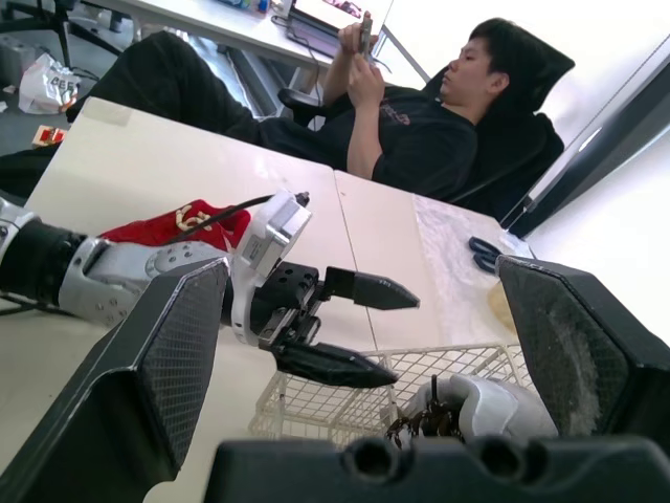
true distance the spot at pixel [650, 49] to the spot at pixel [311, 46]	897 mm
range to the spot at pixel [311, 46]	1306 mm
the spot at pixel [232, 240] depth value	442 mm
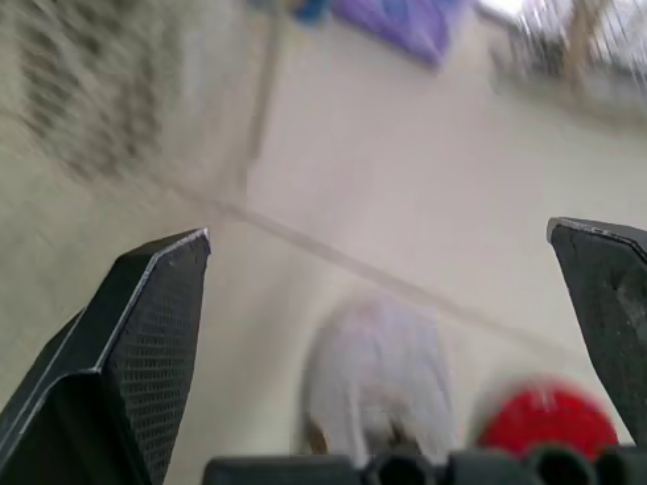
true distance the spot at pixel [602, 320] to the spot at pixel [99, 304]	77 mm
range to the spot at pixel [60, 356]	63 mm
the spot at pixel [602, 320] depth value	84 mm
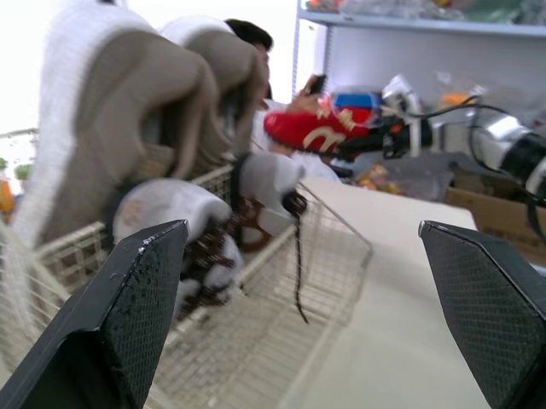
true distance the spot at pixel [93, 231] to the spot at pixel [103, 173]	37 mm
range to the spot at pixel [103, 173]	213 mm
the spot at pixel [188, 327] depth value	209 mm
